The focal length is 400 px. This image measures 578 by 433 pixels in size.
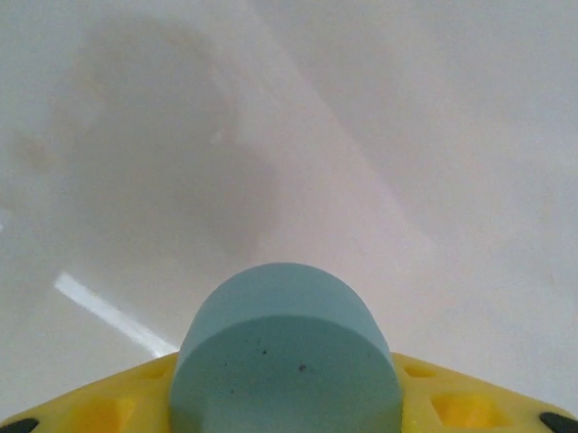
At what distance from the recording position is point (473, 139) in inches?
5.66

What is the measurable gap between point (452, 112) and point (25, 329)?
6.01 inches

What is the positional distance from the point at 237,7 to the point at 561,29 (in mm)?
112

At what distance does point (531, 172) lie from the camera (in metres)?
0.157

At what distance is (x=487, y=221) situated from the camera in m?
0.158

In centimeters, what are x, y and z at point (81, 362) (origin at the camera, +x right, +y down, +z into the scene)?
(-6.7, 4.7, 12.6)

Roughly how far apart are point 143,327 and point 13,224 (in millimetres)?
49

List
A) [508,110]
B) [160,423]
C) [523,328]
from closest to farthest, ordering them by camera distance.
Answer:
[160,423] < [508,110] < [523,328]

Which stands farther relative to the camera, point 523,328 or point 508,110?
point 523,328

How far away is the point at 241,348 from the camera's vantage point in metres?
0.066

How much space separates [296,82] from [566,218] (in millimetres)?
133

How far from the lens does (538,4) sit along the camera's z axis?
13.4 cm

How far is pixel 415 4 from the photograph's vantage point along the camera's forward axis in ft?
0.398

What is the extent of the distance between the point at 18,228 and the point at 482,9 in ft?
0.503

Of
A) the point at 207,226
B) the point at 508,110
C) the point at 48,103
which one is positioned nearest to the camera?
the point at 48,103

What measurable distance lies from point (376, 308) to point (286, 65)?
9.5 cm

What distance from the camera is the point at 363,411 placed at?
0.069 metres

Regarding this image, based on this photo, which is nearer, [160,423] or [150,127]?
[160,423]

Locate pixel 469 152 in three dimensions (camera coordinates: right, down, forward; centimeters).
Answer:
(6.4, -2.3, 14.5)

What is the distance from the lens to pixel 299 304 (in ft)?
0.229

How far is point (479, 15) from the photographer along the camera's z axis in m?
0.129

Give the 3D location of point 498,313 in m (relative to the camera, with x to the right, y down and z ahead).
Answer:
(0.093, 0.043, 0.178)
